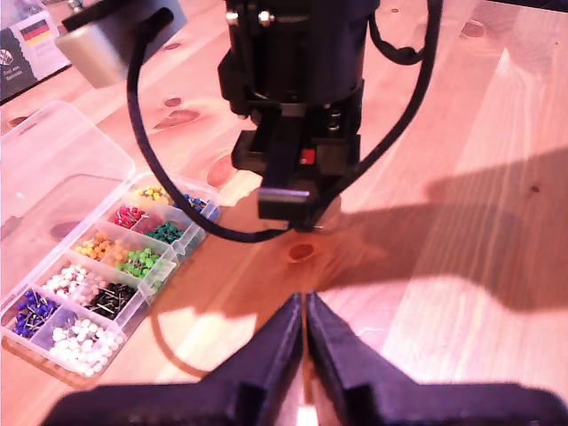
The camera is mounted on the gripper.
Question: Camera-to-spot at pixel (338, 29) range, in inches?
Answer: 5.9 inches

Question: Depth reading at the spot at pixel (32, 88), in inches?
Answer: 14.9 inches

Question: I want the one farther from the camera, the spot at pixel (353, 282) or the spot at pixel (289, 321).
Answer: The spot at pixel (353, 282)

Question: Give me the depth of the spot at pixel (120, 320). (in inches)
Answer: 8.2 inches

Question: Estimate, in the real 3D scene, the distance from the spot at pixel (338, 29) to the spot at pixel (32, 88). (in inches)
Answer: 13.9 inches

Question: Which is further off, the spot at pixel (26, 265) or the spot at pixel (225, 120)?
Answer: The spot at pixel (225, 120)

Question: distance between the spot at pixel (289, 321) and the spot at pixel (353, 282), in inches?
Answer: 5.0 inches

